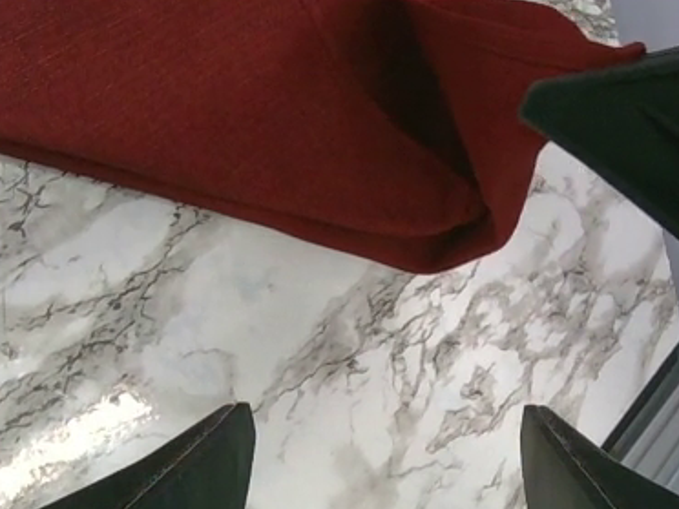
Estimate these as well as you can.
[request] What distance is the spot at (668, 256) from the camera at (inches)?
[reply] Approximately 24.2 in.
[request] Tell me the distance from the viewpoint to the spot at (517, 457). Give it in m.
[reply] 0.446 m or so.
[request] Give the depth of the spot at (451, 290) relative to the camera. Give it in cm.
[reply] The depth is 41.2 cm.
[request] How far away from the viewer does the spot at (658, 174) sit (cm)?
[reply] About 20.7 cm from the camera.
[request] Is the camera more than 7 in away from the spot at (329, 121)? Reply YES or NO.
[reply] YES
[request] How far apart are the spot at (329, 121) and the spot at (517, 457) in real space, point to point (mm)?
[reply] 248 mm or so.
